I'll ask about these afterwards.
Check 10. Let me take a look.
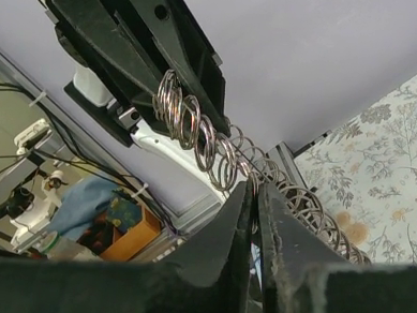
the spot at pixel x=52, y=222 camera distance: 1.103 meters
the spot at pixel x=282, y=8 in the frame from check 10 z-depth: 0.740 meters
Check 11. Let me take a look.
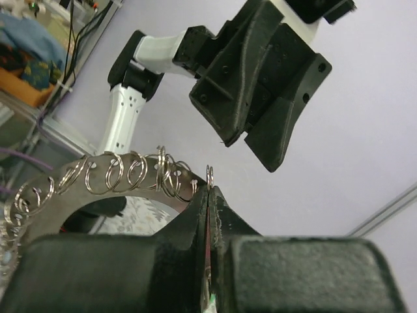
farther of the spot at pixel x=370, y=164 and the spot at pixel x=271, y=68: the spot at pixel x=370, y=164
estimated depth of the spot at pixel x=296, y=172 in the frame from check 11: 0.808 meters
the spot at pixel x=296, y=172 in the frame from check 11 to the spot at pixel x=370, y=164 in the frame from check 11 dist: 0.229 meters
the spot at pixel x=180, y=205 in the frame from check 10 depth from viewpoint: 0.932 meters
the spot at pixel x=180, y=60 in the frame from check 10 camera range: 0.223 meters
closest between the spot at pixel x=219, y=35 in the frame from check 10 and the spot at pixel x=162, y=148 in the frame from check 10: the spot at pixel x=162, y=148 in the frame from check 10
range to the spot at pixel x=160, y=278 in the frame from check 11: 0.032 meters
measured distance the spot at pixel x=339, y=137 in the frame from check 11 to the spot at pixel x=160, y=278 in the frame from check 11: 0.829 meters
